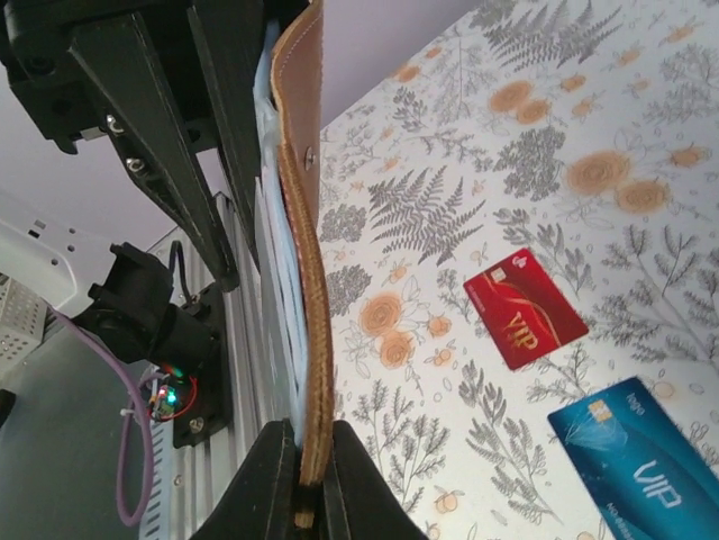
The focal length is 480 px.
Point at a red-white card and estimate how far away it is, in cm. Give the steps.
Pixel: (531, 320)
Opposite edges: (488, 328), (557, 289)
Size in the image = √((557 − 488)² + (328 − 289)²) = 79 px
Real size ≈ 5.3 cm
Depth = focal length × real size / size in the image = 480 × 5.3 / 79 = 32.2 cm
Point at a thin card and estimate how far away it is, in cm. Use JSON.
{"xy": [661, 495], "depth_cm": 23.2}
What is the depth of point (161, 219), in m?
0.768
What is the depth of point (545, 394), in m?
0.292
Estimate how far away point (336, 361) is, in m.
0.412
